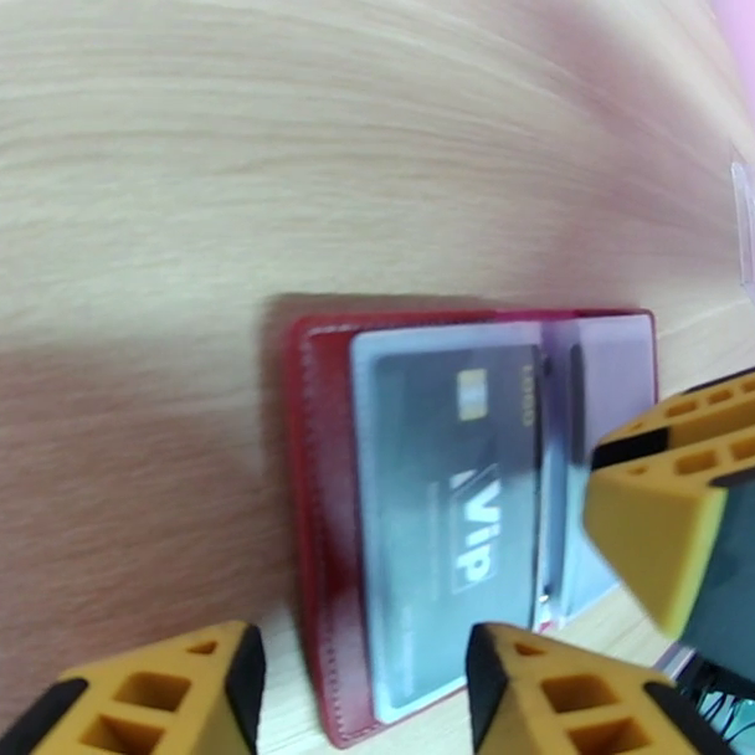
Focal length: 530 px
The off-center distance of the dark red card holder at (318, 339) from the gripper centerline is one centimetre to the left.
In end-effector coordinates, the vertical delta from the gripper's pointing axis to the dark red card holder is five centimetres up.
Only counting the approach direction, the dark red card holder is forward of the fingertip plane by three centimetres.
